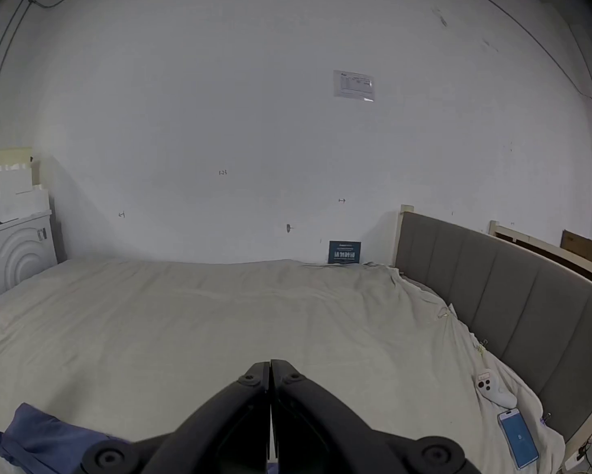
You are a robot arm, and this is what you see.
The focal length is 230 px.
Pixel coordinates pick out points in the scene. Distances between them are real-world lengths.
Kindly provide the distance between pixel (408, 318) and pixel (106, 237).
161.0 cm
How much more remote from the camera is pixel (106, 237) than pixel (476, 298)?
55.6 cm
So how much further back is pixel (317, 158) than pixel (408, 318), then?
49.0 cm
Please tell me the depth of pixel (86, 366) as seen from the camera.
32.4 cm
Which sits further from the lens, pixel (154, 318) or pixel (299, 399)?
Pixel (154, 318)
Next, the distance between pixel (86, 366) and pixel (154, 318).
26.0 cm
